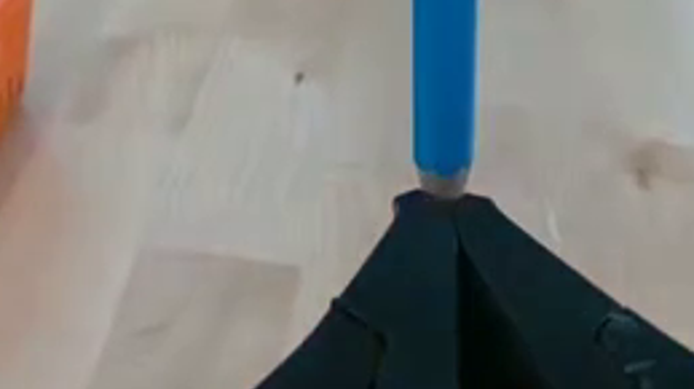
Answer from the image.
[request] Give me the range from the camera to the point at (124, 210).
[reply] 28 cm
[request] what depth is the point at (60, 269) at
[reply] 26 cm
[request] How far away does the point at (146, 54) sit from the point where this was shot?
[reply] 33 cm
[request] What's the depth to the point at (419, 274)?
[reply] 8 cm
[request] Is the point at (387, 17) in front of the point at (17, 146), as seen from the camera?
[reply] No
